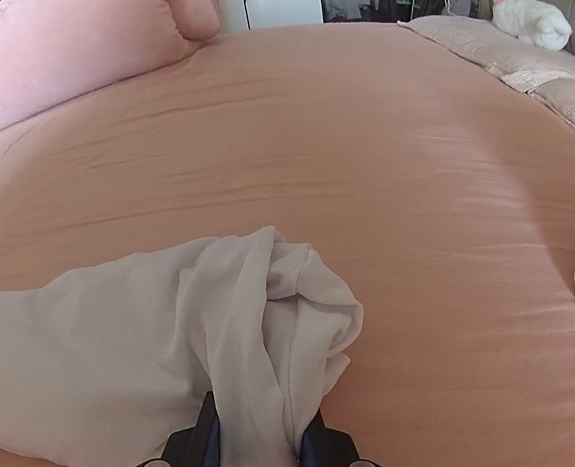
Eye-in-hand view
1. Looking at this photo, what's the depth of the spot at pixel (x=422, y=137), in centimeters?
The camera is 32.5 cm from the spot at pixel (x=422, y=137).
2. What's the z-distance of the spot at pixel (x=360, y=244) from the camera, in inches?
Approximately 8.4 in.
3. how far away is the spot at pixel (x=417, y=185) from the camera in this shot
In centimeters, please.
That's 25.9 cm.
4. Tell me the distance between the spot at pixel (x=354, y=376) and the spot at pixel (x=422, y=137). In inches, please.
Straight line: 10.4 in.
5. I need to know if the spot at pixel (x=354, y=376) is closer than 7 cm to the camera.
nope
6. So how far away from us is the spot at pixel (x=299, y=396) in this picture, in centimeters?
Somewhere near 9.4 cm.
